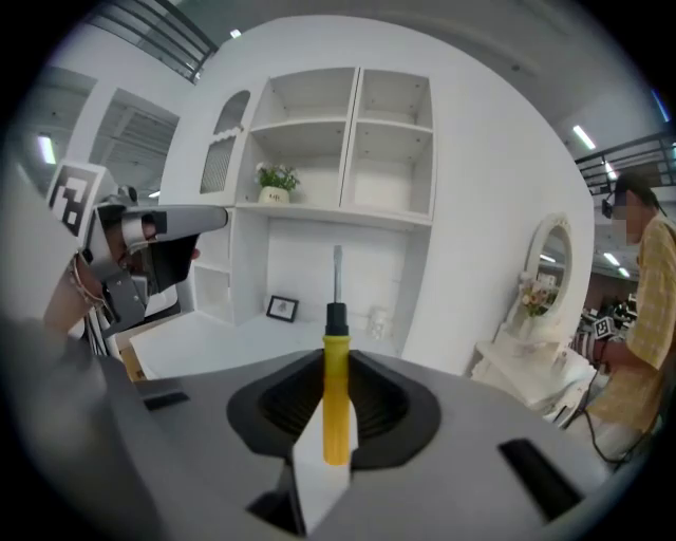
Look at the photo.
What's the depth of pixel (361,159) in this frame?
It's roughly 64.3 centimetres from the lens.

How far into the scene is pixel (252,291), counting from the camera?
Close to 71.2 centimetres.

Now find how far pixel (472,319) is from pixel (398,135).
My estimate is 91.3 centimetres.

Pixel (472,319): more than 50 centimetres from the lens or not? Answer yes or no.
yes

